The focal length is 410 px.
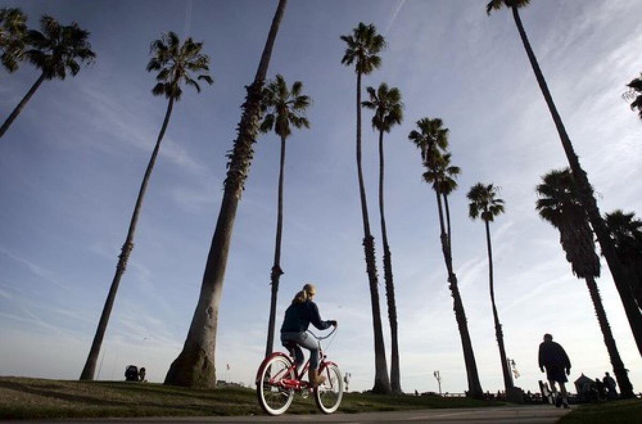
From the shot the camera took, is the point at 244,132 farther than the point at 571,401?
No

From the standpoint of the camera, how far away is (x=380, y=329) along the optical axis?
22.8 metres

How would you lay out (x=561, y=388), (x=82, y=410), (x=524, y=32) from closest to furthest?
(x=82, y=410)
(x=561, y=388)
(x=524, y=32)

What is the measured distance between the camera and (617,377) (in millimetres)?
24344

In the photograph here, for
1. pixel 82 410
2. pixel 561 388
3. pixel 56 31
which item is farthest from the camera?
pixel 56 31

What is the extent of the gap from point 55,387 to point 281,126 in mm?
27093

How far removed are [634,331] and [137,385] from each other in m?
14.3

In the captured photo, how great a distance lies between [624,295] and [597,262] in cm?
1876

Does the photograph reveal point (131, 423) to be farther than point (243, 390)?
No

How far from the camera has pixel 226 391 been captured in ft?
33.6

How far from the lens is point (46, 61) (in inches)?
992

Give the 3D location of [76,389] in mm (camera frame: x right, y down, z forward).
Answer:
(-4657, 3382, 7863)

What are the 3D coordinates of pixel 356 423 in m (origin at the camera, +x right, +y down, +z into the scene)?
(0.42, 2.53, 4.95)

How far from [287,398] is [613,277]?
1193cm

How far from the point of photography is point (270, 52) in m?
15.6

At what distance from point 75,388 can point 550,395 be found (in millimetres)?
15447

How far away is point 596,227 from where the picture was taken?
14156 mm

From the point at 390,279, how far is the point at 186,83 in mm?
19387

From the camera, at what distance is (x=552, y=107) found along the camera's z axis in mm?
16625

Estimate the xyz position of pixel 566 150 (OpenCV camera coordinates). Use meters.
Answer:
(9.36, -2.34, 15.73)

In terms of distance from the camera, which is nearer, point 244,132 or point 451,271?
point 244,132

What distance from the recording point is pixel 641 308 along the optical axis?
3086 cm

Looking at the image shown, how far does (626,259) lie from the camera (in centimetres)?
3027
